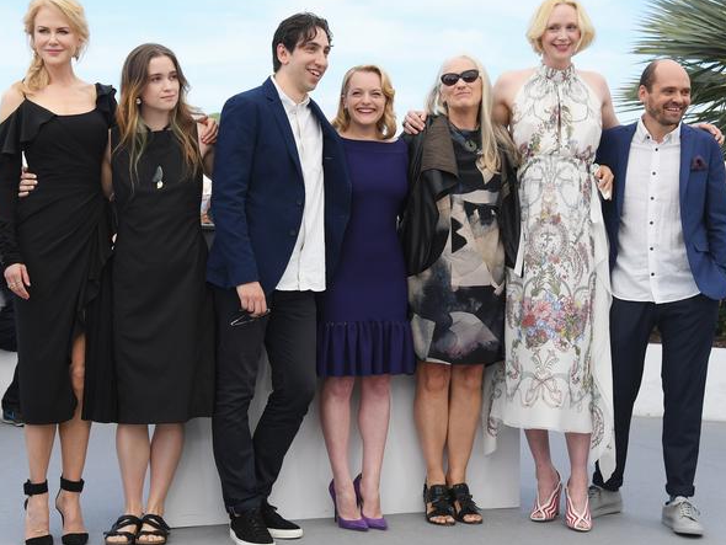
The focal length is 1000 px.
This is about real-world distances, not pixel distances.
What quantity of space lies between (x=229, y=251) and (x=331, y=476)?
3.77ft

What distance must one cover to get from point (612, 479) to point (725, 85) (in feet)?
17.4

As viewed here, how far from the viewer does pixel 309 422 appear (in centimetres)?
419

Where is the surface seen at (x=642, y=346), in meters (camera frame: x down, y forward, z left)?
(0.31, 4.27, -1.19)

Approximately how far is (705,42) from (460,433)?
5.84m

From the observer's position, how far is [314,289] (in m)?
3.86

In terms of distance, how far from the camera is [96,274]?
3756 mm

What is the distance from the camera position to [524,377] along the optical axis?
4.10 meters

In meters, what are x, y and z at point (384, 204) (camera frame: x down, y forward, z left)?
(-0.27, 3.99, -0.09)

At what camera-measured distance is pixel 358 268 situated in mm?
3961

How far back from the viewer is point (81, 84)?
388cm

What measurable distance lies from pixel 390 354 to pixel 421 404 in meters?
0.34

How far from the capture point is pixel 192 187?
380 cm

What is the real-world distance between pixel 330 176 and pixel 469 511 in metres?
1.52

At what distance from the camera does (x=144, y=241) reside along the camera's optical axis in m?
3.73

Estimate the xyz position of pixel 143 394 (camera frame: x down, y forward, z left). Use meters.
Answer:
(0.46, 3.75, 0.83)

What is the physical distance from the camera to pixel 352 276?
156 inches

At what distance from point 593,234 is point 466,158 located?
0.62 meters
